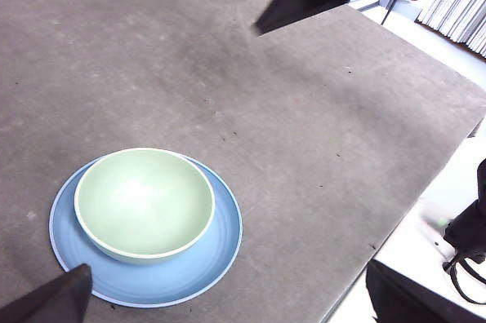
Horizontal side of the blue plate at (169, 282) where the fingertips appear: right
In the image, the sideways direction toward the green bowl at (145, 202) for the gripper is left.
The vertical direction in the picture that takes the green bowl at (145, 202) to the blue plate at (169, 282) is down.
